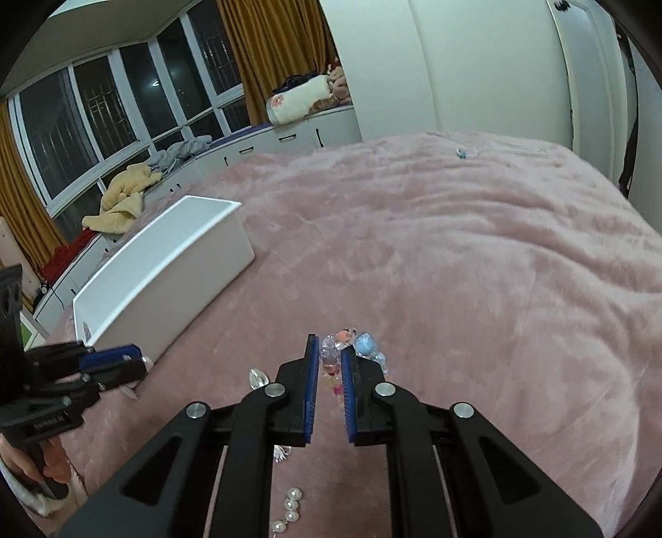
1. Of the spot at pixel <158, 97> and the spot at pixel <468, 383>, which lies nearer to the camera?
spot at pixel <468, 383>
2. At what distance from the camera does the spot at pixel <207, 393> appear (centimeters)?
23.2
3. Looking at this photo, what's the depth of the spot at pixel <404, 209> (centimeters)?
37.6
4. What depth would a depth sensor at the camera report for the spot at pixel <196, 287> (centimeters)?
30.3
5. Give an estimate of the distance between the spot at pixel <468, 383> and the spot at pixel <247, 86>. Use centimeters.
242.5
